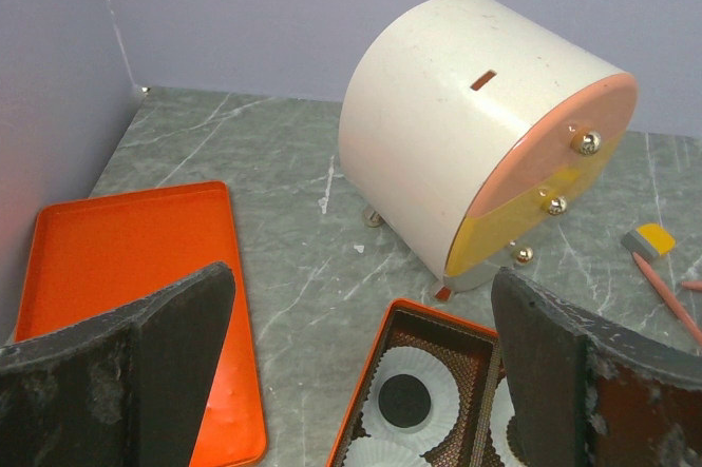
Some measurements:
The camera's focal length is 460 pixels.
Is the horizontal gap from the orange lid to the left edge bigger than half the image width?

no

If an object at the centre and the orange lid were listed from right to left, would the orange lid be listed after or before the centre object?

after

